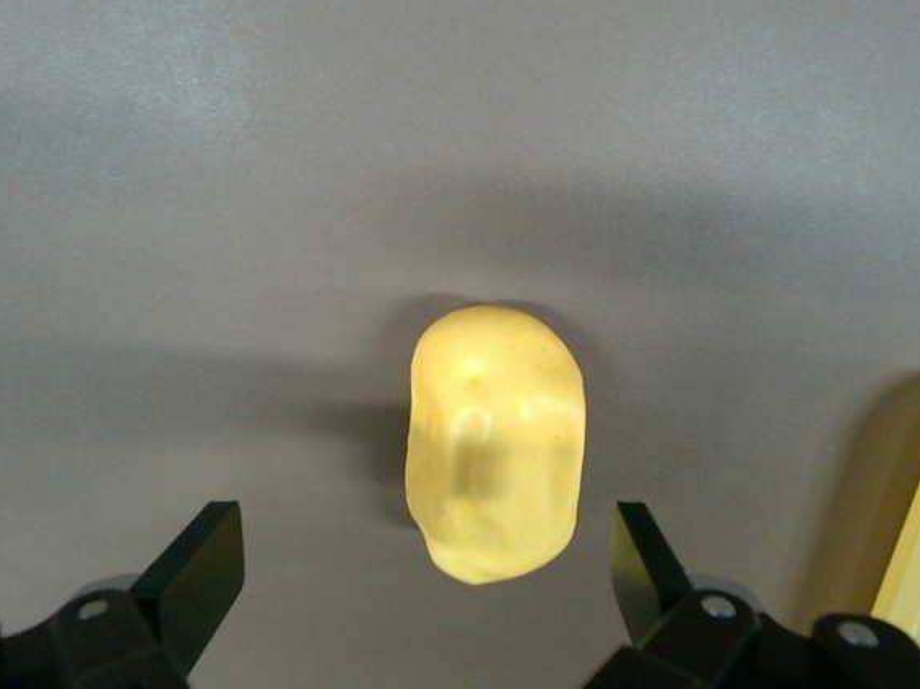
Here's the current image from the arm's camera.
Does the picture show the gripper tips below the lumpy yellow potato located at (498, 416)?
yes

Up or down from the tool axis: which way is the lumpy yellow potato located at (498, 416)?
up

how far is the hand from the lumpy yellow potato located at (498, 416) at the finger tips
1.5 inches

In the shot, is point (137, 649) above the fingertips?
no

